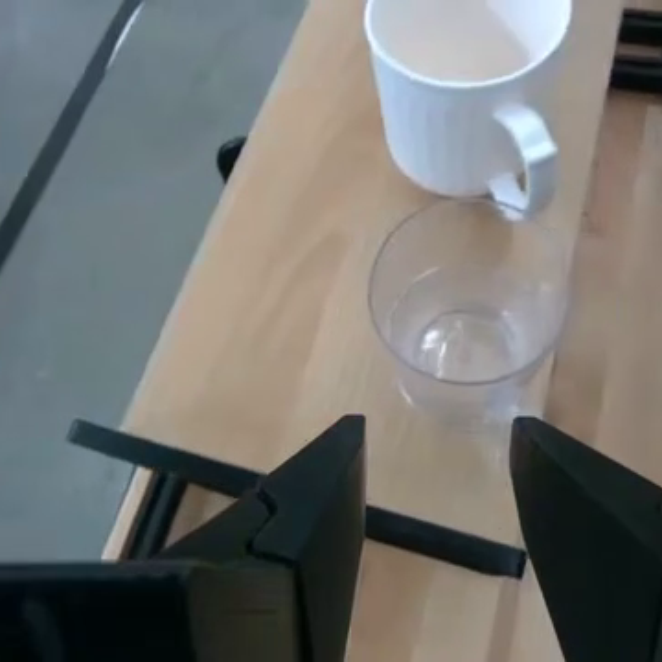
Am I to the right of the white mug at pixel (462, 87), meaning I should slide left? No.
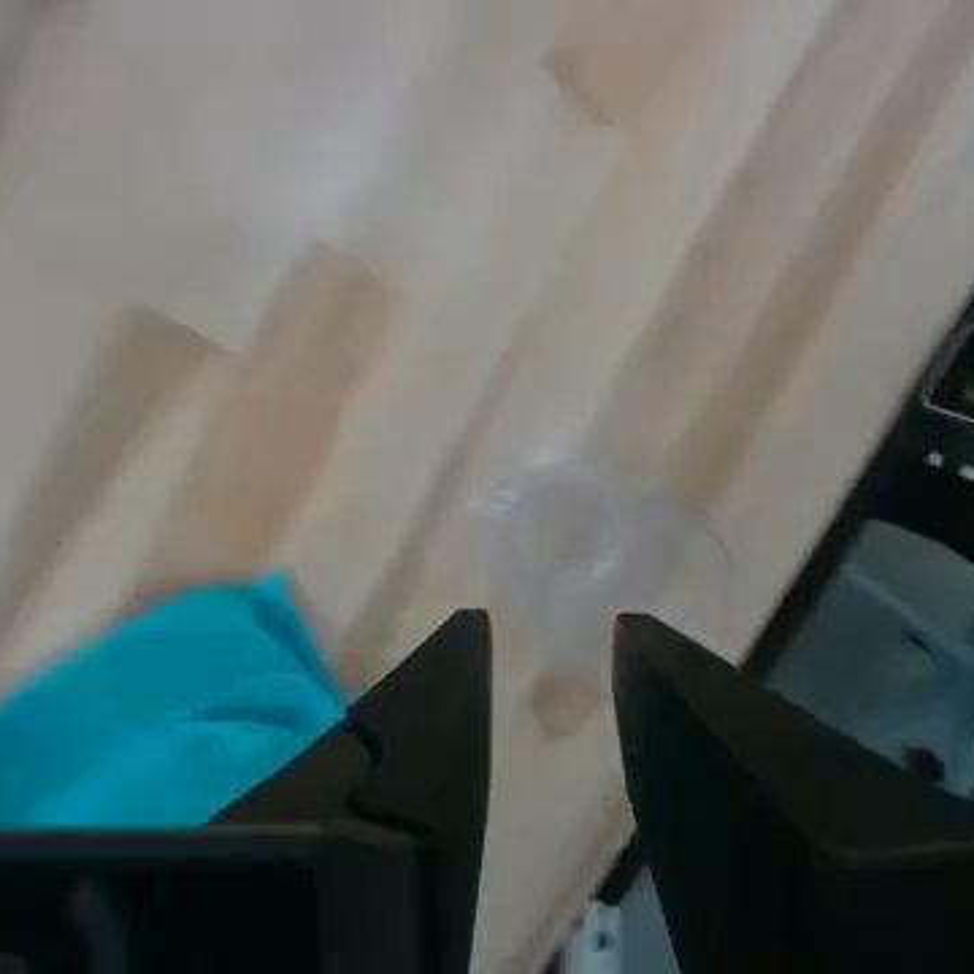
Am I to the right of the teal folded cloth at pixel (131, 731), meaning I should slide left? Yes.
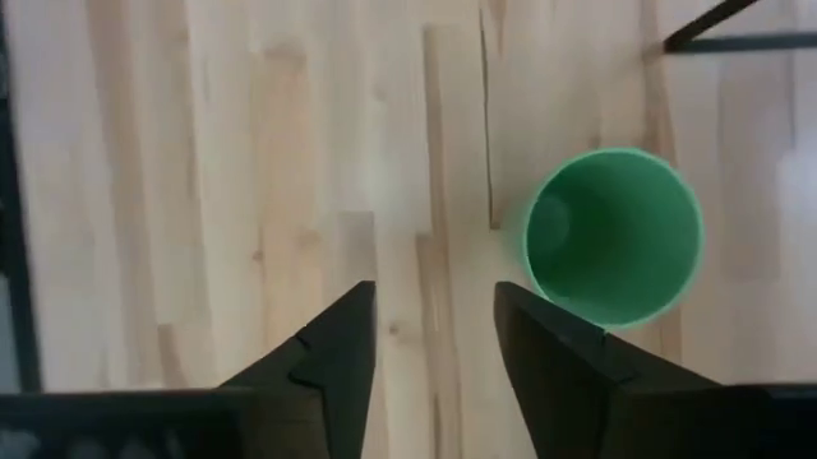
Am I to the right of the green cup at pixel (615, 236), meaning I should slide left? No.
